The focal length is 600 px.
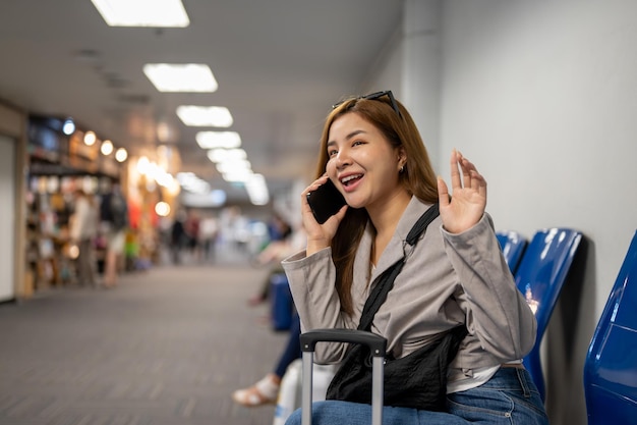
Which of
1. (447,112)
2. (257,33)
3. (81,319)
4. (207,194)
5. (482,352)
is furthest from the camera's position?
(207,194)

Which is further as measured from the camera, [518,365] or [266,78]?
[266,78]

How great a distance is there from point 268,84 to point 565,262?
17.0 feet

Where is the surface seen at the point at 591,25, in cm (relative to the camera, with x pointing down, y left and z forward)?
(-60, -88, 195)

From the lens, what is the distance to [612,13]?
181 centimetres

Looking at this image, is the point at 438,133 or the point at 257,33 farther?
the point at 257,33

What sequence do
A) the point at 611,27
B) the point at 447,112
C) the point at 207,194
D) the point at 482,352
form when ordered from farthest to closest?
the point at 207,194 → the point at 447,112 → the point at 611,27 → the point at 482,352

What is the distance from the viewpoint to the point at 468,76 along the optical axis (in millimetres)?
3475

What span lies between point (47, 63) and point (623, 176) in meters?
5.65

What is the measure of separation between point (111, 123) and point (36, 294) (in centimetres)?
277

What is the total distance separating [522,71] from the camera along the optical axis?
2.61 m

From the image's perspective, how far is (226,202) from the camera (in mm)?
39406

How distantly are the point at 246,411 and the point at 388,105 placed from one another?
225 centimetres

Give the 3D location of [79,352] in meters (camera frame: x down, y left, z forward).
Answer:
(1.07, 1.84, 4.66)

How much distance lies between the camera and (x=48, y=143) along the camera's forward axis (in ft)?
29.6

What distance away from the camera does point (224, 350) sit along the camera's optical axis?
4836 millimetres

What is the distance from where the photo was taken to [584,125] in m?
1.98

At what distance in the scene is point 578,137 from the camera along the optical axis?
2.03 metres

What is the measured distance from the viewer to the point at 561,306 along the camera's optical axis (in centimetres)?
223

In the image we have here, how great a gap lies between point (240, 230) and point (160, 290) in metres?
19.0

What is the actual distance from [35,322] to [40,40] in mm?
2776

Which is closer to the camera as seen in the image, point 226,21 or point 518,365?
point 518,365

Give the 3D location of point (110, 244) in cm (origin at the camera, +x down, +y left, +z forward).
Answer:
(51, 335, 973)
